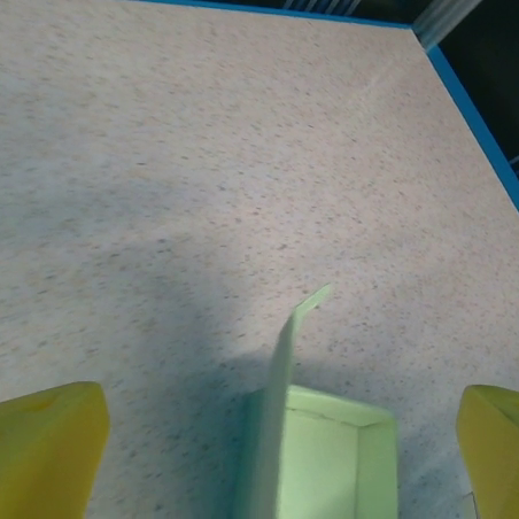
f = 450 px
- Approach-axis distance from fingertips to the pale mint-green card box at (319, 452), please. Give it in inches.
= 6
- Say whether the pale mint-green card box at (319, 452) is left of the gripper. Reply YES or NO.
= NO.
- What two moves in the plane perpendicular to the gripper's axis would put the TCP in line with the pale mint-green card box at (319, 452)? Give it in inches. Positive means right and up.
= [1, -9]
